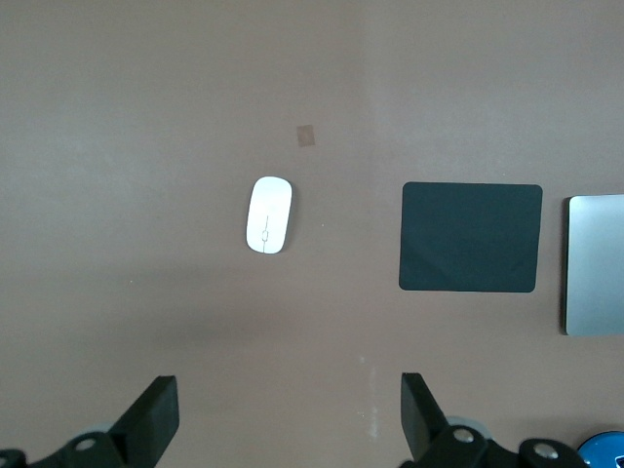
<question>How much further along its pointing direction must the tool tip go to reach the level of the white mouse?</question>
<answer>approx. 39.8 centimeters</answer>
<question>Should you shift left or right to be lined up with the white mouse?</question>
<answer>left</answer>
